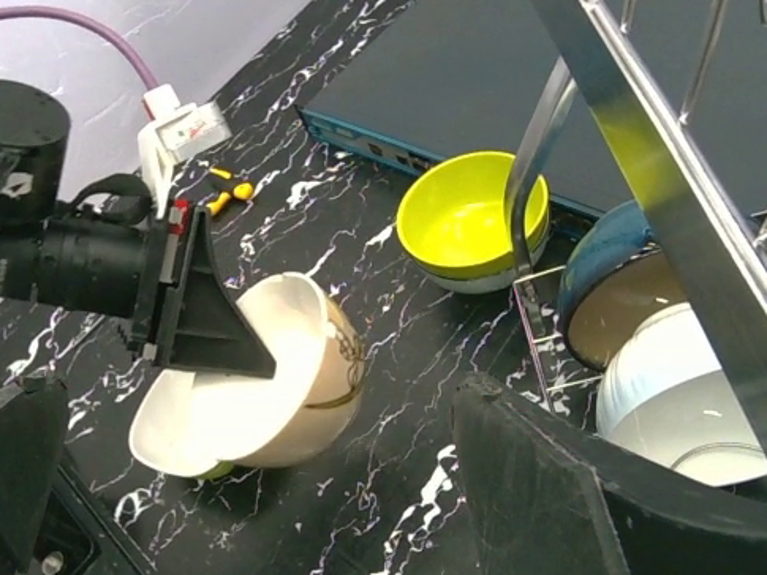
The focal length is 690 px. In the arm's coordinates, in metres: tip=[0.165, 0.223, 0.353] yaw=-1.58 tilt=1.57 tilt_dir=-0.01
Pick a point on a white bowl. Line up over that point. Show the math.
White bowl: at (668, 409)
Spot straight below the gripper: below the image
Offset right in the image ≈ 0.114 m
Offset up in the image ≈ 0.100 m
Image right, in the arm's axes = (cos(yaw), sin(yaw)) = (cos(-1.58), sin(-1.58)) = (-0.009, -1.000)
Image up, in the arm's axes = (-sin(yaw), cos(yaw)) = (1.000, -0.009)
Move = offset right × image right + offset up × image up = 0.114 × (-0.009, -1.000) + 0.100 × (1.000, -0.009) = (0.099, -0.115) m
Goal = tip + move = (0.165, 0.223) + (0.099, -0.115) = (0.264, 0.108) m
Length of the move = √(0.099² + (-0.115)²) = 0.152 m
Lined up before the move (within 0.02 m)? 0.152 ≥ 0.02, so no
